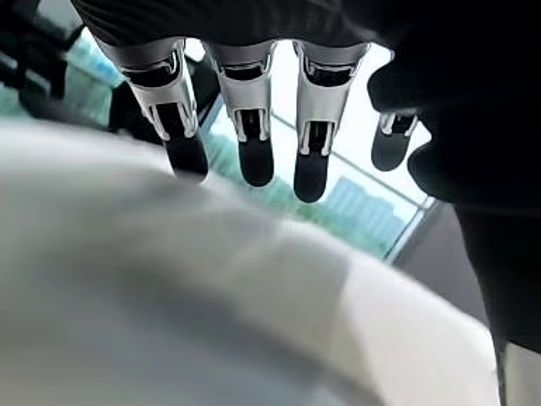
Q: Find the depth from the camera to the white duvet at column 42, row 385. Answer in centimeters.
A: I'd estimate 7.0 centimeters.
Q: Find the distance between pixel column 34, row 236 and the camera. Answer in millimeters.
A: Roughly 100 millimeters from the viewpoint.
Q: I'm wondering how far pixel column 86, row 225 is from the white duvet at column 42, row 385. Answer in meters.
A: That's roughly 0.046 meters.
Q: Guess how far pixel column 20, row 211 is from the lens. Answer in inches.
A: 4.2 inches from the camera.
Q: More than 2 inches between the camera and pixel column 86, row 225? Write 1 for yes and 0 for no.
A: 1
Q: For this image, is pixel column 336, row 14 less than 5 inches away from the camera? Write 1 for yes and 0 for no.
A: 1
